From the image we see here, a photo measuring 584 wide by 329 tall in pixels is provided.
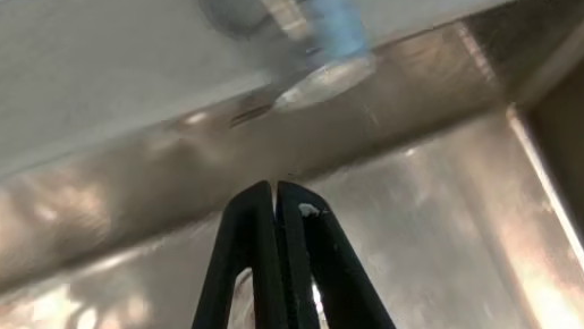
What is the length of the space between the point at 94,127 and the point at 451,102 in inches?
11.05

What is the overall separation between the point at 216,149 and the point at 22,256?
0.15 metres

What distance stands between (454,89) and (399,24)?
13.6cm

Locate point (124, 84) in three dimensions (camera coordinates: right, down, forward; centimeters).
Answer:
(-8.5, -4.0, 36.9)

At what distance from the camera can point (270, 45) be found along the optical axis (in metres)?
0.38

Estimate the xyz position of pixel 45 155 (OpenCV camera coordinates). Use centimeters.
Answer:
(-12.2, -0.4, 35.4)

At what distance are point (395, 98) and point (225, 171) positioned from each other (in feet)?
0.39

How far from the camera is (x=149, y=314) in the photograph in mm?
520

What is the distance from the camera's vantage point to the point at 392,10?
39.8cm

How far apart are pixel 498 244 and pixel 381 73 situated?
203 mm

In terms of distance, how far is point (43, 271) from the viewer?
50.3 cm

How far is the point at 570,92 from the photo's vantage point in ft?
1.74

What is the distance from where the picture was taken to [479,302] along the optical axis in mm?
553

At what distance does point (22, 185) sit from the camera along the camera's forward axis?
14.27 inches

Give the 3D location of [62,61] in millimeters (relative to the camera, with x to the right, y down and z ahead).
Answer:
(-116, -51, 367)

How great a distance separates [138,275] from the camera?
52.9cm

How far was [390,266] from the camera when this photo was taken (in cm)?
55.7

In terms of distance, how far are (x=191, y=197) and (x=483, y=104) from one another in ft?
0.79
